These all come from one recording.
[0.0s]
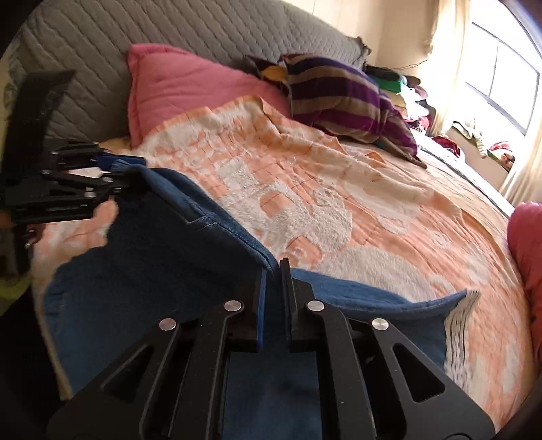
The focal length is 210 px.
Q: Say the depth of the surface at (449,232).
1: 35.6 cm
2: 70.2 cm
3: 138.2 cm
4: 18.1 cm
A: 1
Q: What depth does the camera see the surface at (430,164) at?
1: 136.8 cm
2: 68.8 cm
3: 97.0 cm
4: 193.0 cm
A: 2
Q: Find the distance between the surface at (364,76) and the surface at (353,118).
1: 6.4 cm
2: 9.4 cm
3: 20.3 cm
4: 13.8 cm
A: 3
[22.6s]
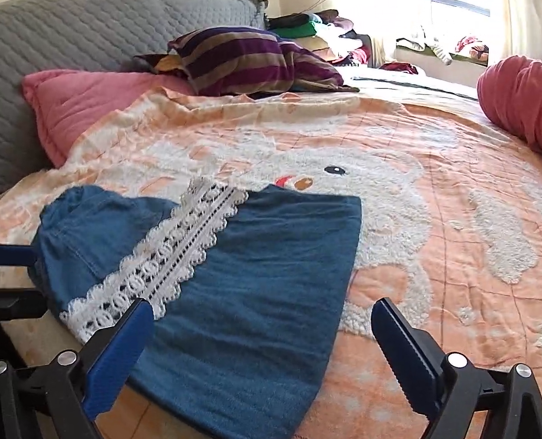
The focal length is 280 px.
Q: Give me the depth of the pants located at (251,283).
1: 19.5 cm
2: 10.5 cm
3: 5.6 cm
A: 1
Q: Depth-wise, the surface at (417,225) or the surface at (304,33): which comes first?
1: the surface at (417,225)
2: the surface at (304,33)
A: 1
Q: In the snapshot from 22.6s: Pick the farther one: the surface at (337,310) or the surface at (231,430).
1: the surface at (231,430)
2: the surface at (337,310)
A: 2
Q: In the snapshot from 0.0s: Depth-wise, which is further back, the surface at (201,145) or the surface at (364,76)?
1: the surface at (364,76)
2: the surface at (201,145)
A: 1
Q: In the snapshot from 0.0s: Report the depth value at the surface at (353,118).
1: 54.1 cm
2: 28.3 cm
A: 1
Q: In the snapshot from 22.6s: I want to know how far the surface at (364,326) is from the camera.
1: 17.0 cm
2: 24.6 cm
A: 1
